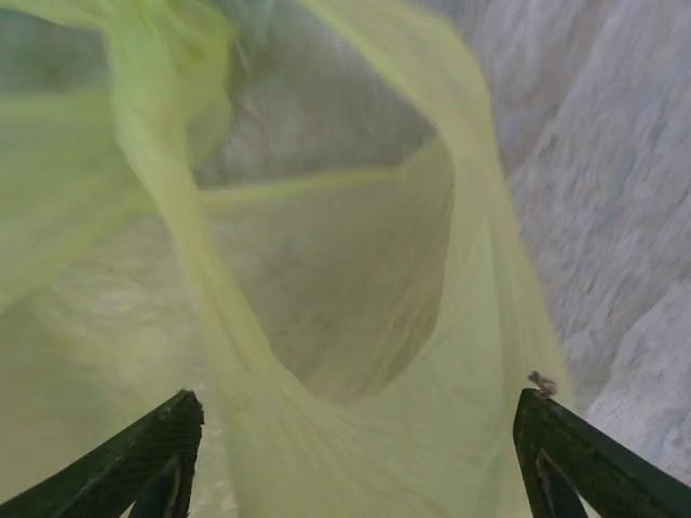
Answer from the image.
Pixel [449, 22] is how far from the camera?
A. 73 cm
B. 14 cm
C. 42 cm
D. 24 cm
B
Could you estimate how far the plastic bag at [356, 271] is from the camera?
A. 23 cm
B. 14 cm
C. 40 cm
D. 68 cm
B
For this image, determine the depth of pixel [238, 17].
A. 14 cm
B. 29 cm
A
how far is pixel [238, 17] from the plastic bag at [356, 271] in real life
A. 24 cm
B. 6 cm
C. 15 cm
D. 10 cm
D
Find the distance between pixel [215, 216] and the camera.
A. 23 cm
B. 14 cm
B
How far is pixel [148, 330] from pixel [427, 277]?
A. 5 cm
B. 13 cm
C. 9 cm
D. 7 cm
C
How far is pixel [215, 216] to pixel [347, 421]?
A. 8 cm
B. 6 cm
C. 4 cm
A
